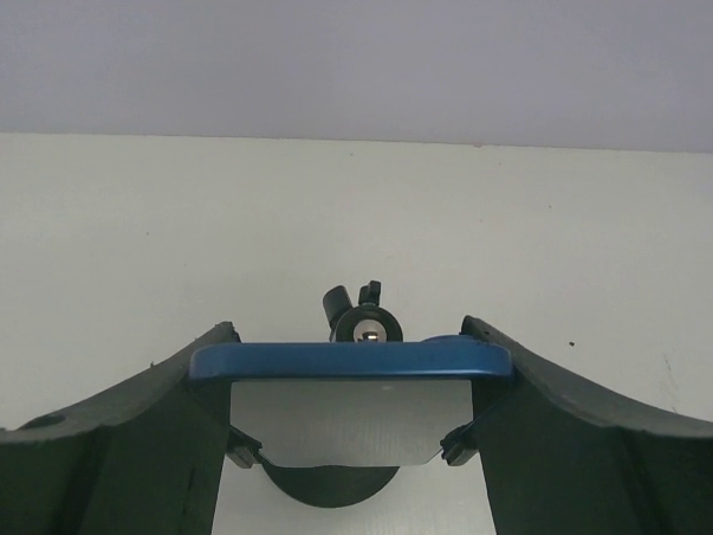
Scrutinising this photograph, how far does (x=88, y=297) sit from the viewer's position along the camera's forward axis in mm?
357

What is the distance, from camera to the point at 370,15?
0.367m

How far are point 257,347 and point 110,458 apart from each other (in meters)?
0.033

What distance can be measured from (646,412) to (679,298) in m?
0.439

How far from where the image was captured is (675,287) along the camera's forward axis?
1.435ft

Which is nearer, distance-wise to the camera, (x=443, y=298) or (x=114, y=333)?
(x=114, y=333)

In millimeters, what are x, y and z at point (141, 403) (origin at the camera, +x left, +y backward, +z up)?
(39, -84, -25)

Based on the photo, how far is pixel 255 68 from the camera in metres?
0.400

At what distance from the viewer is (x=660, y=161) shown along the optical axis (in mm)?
526

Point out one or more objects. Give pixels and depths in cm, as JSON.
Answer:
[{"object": "blue-edged phone", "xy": [349, 361], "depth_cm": 9.3}]

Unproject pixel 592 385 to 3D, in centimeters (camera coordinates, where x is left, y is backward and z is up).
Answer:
(-4.7, -9.0, -2.3)

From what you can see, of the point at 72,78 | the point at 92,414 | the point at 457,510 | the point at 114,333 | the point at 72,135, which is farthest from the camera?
the point at 72,135

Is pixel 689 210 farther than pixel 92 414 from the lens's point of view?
Yes

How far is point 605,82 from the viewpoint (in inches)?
17.36

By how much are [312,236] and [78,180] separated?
0.707ft

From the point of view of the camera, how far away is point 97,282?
0.364m

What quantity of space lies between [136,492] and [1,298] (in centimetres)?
35.8

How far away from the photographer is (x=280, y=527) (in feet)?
0.971
